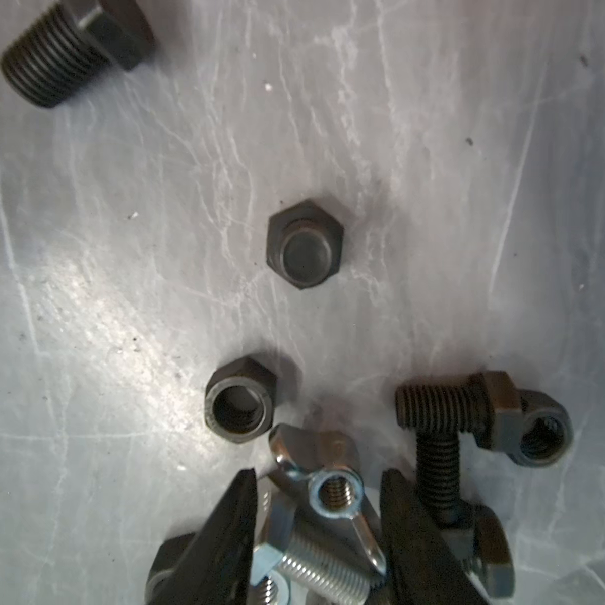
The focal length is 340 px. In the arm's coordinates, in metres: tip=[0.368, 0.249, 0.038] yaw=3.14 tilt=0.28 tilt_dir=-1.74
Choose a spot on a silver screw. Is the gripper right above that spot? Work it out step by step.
Silver screw: at (322, 571)
Where the gripper would land: (314, 470)
Gap right in the picture ≈ 0.003 m
Gap up in the picture ≈ -0.036 m
Picture right, in the arm's axes = (cos(yaw), sin(yaw)) = (cos(3.14), sin(3.14)) = (-1.000, 0.002)
Picture up, in the arm's axes = (-sin(yaw), cos(yaw)) = (-0.002, -1.000)
Move = gap right * picture right + gap up * picture up = 0.003 * (-1.000, 0.002) + (-0.036) * (-0.002, -1.000) = (-0.003, 0.036) m
Target = tip + move = (0.368, 0.249) + (-0.003, 0.036) = (0.365, 0.285) m
Distance to move = sqrt((-0.003)^2 + 0.036^2) = 0.036 m
Lined up (within 0.02 m)? 0.036 >= 0.02, so no
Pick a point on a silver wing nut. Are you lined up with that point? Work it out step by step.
Silver wing nut: at (329, 488)
Where the gripper would land: (314, 470)
Gap right in the picture ≈ 0.005 m
Gap up in the picture ≈ -0.009 m
Picture right, in the arm's axes = (cos(yaw), sin(yaw)) = (cos(3.14), sin(3.14)) = (-1.000, 0.002)
Picture up, in the arm's axes = (-sin(yaw), cos(yaw)) = (-0.002, -1.000)
Move = gap right * picture right + gap up * picture up = 0.005 * (-1.000, 0.002) + (-0.009) * (-0.002, -1.000) = (-0.005, 0.009) m
Target = tip + move = (0.368, 0.249) + (-0.005, 0.009) = (0.363, 0.258) m
Distance to move = sqrt((-0.005)^2 + 0.009^2) = 0.010 m
Lined up (within 0.02 m)? 0.010 < 0.02, so yes
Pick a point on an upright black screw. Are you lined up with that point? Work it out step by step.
Upright black screw: at (304, 243)
Where the gripper would land: (314, 470)
Gap right in the picture ≈ -0.002 m
Gap up in the picture ≈ 0.063 m
Picture right, in the arm's axes = (cos(yaw), sin(yaw)) = (cos(3.14), sin(3.14)) = (-1.000, 0.002)
Picture up, in the arm's axes = (-sin(yaw), cos(yaw)) = (-0.002, -1.000)
Move = gap right * picture right + gap up * picture up = -0.002 * (-1.000, 0.002) + 0.063 * (-0.002, -1.000) = (0.002, -0.063) m
Target = tip + move = (0.368, 0.249) + (0.002, -0.063) = (0.370, 0.186) m
Distance to move = sqrt(0.002^2 + (-0.063)^2) = 0.063 m
Lined up (within 0.02 m)? 0.063 >= 0.02, so no
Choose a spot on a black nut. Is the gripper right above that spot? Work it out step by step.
Black nut: at (240, 404)
Where the gripper would land: (314, 470)
Gap right in the picture ≈ -0.022 m
Gap up in the picture ≈ 0.015 m
Picture right, in the arm's axes = (cos(yaw), sin(yaw)) = (cos(3.14), sin(3.14)) = (-1.000, 0.002)
Picture up, in the arm's axes = (-sin(yaw), cos(yaw)) = (-0.002, -1.000)
Move = gap right * picture right + gap up * picture up = -0.022 * (-1.000, 0.002) + 0.015 * (-0.002, -1.000) = (0.022, -0.015) m
Target = tip + move = (0.368, 0.249) + (0.022, -0.015) = (0.390, 0.234) m
Distance to move = sqrt(0.022^2 + (-0.015)^2) = 0.027 m
Lined up (within 0.02 m)? 0.027 >= 0.02, so no
